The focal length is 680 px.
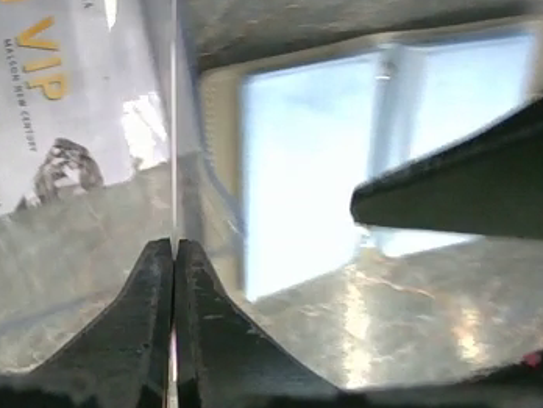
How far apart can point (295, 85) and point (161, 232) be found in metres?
0.077

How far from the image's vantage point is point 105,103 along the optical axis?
0.227 metres

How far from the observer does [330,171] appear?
267 mm

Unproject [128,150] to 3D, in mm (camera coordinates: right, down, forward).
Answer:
(-52, -19, 239)

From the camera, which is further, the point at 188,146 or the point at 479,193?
the point at 188,146

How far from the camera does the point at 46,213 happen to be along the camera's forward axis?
23.6cm

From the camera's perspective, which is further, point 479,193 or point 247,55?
point 247,55

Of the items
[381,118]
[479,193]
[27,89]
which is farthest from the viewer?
[381,118]

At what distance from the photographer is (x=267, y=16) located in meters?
0.239

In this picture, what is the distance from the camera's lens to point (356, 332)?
34.5 centimetres

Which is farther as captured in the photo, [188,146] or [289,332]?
[289,332]

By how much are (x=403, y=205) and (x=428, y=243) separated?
0.137m

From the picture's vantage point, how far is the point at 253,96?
0.757 ft

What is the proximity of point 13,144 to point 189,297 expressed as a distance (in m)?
0.136

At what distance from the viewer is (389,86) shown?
10.50 inches

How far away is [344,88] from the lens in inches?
9.91

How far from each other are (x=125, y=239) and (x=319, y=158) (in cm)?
8.0

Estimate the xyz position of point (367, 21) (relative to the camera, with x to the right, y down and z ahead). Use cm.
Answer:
(3.5, -6.9, 25.9)

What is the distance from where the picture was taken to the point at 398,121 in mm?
276

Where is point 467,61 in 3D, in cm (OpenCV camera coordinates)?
(7.5, -5.6, 27.2)

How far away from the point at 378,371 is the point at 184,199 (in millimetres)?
165

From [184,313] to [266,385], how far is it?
0.092 feet

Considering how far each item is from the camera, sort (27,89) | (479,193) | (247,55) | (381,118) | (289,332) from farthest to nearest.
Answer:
(289,332)
(381,118)
(247,55)
(27,89)
(479,193)
